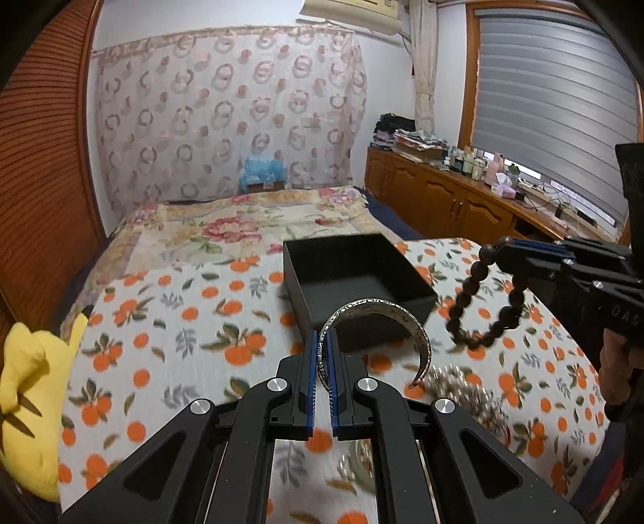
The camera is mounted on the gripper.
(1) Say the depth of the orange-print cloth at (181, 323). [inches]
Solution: Estimated at 9.4in.
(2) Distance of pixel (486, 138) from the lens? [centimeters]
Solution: The camera is 138.1cm from pixel (486, 138).
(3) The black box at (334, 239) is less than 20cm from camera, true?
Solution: No.
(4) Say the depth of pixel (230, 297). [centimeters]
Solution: Depth: 27.8cm.
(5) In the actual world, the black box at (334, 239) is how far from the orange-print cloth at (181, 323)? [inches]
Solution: 8.0in
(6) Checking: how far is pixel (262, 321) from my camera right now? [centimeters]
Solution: Roughly 25.3cm.
